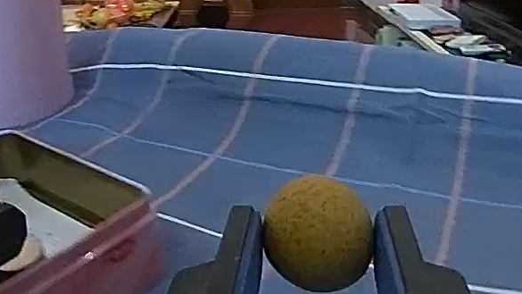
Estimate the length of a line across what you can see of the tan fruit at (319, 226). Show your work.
Actual span: about 2.6 cm
Edge pixels: (319, 175), (319, 292)
Span in pixels = 292 - 175 = 117 px
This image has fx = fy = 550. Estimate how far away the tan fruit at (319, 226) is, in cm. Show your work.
Distance from the camera = focal length * actual span / span in pixels = 550 * 2.6 / 117 = 12.2 cm
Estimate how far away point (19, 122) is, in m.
0.451
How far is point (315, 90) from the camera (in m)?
0.440
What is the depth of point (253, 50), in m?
0.481
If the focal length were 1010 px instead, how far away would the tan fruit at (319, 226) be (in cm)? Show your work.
Distance from the camera = focal length * actual span / span in pixels = 1010 * 2.6 / 117 = 22.4 cm
